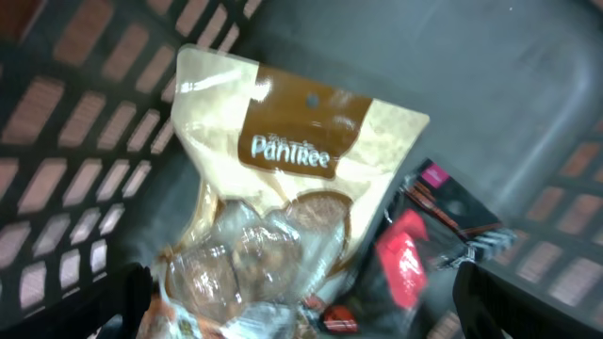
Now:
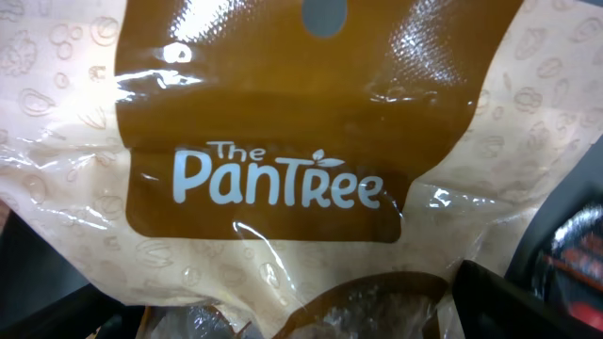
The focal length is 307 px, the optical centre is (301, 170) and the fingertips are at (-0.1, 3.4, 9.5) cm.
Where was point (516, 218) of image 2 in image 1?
[382, 176]
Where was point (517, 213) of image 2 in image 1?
[382, 174]
